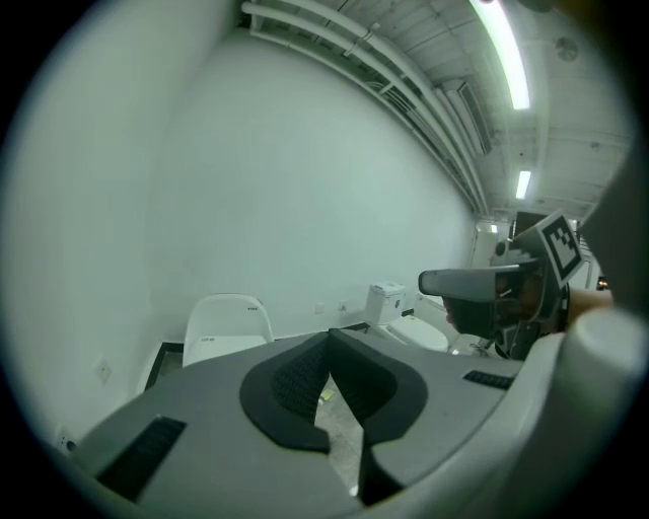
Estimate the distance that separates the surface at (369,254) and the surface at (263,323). 3.3 feet
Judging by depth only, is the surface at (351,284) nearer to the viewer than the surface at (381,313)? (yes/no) no
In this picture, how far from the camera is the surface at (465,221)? 8.4 feet
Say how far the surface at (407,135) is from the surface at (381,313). 6.0 feet
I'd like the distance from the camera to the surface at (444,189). 6.0 feet
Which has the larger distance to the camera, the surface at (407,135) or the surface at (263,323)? the surface at (407,135)
